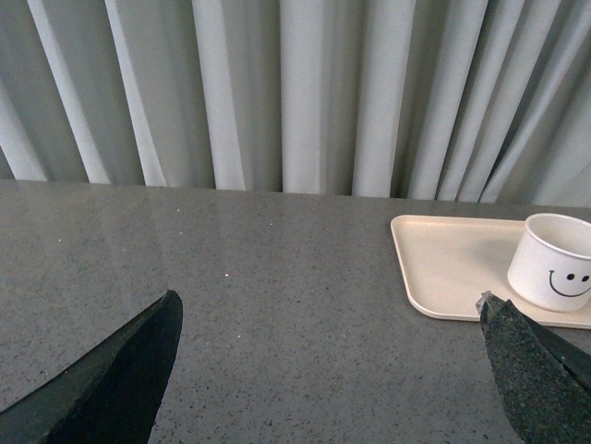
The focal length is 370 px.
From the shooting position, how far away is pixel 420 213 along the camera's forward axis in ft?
2.123

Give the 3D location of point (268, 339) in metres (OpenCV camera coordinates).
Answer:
(-0.029, 0.119, 0.395)

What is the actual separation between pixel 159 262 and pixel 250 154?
0.903ft

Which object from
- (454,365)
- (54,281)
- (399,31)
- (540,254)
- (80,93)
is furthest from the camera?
(80,93)

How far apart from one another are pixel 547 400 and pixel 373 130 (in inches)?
23.08

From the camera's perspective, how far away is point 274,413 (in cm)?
32.1

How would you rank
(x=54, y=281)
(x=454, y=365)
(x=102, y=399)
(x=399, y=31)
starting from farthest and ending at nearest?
(x=399, y=31), (x=54, y=281), (x=454, y=365), (x=102, y=399)

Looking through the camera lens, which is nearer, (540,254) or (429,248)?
(540,254)

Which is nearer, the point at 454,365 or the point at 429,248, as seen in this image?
the point at 454,365

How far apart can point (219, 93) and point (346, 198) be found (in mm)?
293

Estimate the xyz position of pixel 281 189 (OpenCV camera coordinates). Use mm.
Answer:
(-28, -77, 744)

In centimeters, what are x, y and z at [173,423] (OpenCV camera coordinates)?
(-10.4, 16.6, 31.1)

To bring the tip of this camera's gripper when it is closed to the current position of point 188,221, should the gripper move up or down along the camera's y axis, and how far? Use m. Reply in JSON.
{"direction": "up", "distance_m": 0.031}

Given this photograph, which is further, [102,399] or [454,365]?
[454,365]

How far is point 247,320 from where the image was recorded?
418 millimetres

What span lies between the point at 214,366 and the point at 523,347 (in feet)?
1.076

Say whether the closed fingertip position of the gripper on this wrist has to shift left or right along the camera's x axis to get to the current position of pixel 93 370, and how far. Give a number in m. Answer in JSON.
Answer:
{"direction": "left", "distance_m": 0.047}

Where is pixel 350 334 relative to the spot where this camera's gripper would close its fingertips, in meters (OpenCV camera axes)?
(0.051, 0.095, 0.299)

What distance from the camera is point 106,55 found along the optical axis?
609mm

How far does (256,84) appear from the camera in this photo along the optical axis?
623 mm

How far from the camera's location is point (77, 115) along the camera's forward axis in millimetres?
646

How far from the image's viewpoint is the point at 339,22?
1.797 ft

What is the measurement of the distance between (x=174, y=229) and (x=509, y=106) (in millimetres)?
559

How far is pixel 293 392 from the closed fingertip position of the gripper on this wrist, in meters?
0.271

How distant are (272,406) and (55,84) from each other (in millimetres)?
663

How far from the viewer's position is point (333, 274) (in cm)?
49.4

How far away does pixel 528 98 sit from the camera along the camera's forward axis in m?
0.579
